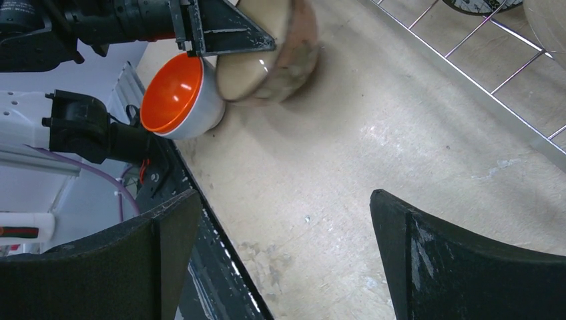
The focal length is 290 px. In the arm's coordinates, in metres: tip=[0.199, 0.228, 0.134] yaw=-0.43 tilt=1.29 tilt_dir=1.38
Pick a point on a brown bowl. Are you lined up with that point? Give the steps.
Brown bowl: pixel (260, 77)
Where the gripper would land if lowered vertically: (382, 217)
Gap right in the image ≈ -0.074 m
Gap up in the image ≈ 0.131 m
Image right, in the arm's axes = (cos(yaw), sin(yaw)) = (cos(-0.43), sin(-0.43)) = (0.909, -0.417)
Image up, in the arm's axes = (-sin(yaw), cos(yaw)) = (0.417, 0.909)
Move = gap right * image right + gap up * image up = -0.074 * (0.909, -0.417) + 0.131 * (0.417, 0.909) = (-0.013, 0.150) m
Target = tip + move = (0.199, 0.228) + (-0.013, 0.150) = (0.186, 0.378) m
Length of the move = sqrt((-0.013)^2 + 0.150^2) = 0.151 m
Lined up (within 0.02 m)? 0.151 >= 0.02, so no
